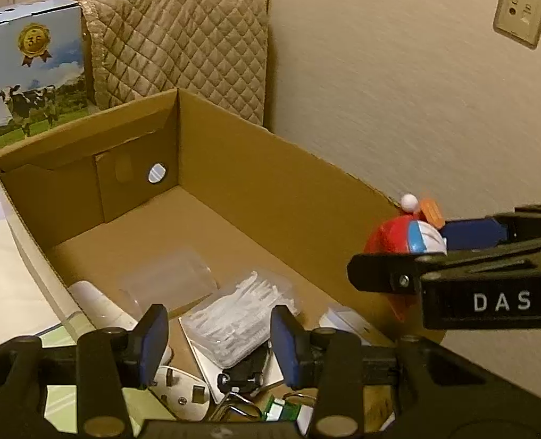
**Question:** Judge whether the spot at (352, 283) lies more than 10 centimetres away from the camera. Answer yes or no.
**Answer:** yes

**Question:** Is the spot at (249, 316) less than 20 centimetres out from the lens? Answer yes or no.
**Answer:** no

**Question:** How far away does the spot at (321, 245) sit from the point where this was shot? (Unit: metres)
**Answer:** roughly 0.350 metres

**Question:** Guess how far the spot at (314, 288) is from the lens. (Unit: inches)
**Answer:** roughly 14.8 inches

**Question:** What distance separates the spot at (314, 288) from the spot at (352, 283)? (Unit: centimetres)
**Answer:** roughly 19.2 centimetres

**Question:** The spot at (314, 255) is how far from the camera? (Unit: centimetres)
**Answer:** roughly 36.2 centimetres

